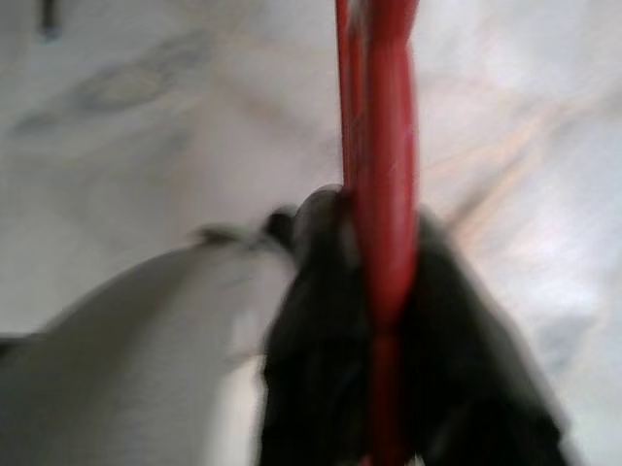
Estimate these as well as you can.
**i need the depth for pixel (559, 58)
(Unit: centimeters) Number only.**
57.0

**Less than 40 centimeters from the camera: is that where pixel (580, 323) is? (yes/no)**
No

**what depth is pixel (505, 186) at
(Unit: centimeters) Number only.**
58.6

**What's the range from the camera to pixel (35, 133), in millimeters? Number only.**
830

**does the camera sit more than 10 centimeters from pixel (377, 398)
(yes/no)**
No

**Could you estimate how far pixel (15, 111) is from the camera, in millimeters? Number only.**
836

